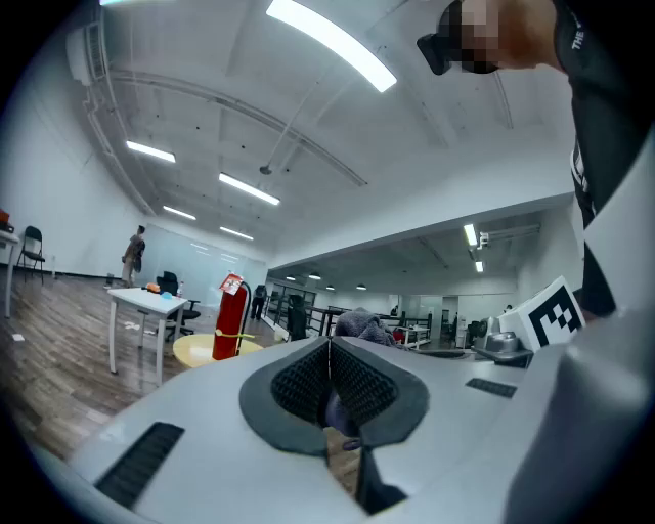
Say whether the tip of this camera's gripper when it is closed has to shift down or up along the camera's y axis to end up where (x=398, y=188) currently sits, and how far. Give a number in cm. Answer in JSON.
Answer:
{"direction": "up", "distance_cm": 120.9}

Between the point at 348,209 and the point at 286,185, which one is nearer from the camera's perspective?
the point at 348,209

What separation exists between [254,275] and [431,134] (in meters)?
6.82

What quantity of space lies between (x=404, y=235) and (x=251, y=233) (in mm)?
5996

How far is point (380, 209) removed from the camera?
2.39m

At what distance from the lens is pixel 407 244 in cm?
465.2

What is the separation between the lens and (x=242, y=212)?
5.29m

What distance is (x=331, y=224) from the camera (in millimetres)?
3418

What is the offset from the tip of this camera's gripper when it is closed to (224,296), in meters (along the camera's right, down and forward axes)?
(-0.580, 0.137, 0.642)

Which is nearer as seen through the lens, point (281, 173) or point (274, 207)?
point (281, 173)

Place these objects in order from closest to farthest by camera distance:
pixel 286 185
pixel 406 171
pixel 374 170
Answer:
1. pixel 406 171
2. pixel 374 170
3. pixel 286 185

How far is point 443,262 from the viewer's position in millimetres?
5550

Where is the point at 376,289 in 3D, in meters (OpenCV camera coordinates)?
(1.963, 1.125, 6.165)

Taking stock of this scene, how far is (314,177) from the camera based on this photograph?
3.19 m

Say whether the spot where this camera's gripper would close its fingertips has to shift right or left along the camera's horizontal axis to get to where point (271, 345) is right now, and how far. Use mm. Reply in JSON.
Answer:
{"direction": "left", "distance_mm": 1239}

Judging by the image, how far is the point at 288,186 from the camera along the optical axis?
142.56 inches

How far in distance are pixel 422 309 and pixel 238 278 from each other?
284.78 inches

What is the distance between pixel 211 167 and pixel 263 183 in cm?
148.9

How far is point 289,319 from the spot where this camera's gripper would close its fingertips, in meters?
2.04

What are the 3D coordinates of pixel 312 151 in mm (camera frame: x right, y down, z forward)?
(-268, -1873, 2302)

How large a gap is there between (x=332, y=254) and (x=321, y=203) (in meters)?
1.66

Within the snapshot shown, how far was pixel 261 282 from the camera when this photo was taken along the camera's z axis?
6.17 meters

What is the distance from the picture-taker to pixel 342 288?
611.9 centimetres

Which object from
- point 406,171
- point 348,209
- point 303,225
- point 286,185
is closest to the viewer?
point 406,171

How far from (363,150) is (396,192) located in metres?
0.90

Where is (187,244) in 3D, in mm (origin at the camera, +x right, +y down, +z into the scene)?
(-5397, -685, 4722)
